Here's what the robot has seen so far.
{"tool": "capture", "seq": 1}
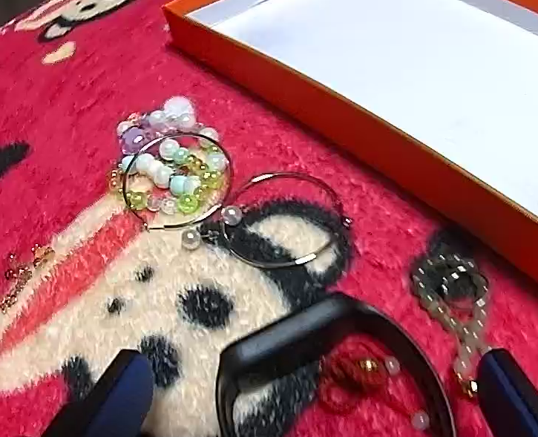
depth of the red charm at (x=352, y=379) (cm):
13
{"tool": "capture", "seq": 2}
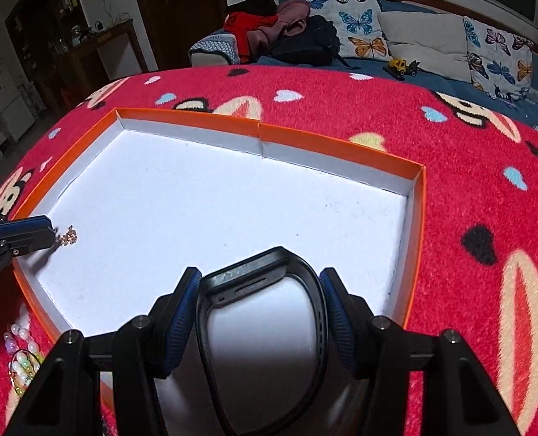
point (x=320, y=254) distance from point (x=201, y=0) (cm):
231
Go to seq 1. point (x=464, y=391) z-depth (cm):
13
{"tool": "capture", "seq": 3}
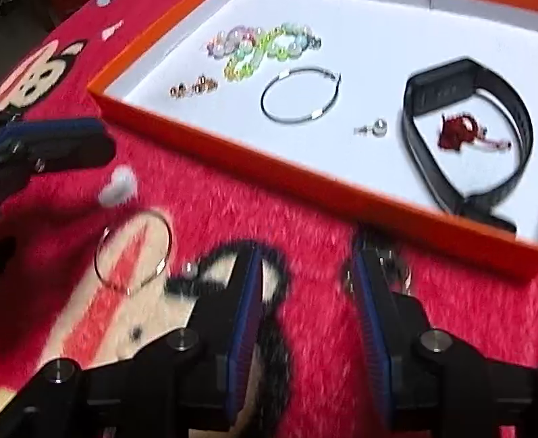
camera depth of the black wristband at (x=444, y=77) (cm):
19
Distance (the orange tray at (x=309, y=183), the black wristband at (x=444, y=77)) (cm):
9
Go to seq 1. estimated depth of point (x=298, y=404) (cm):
13
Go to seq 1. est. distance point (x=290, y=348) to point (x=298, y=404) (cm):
2
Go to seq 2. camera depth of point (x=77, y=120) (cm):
32
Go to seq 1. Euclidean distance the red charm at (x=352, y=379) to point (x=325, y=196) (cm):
8
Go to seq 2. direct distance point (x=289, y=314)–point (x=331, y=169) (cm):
10
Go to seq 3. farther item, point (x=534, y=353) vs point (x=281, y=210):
point (x=281, y=210)
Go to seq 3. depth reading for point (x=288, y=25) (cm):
29
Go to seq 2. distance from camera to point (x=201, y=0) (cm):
145
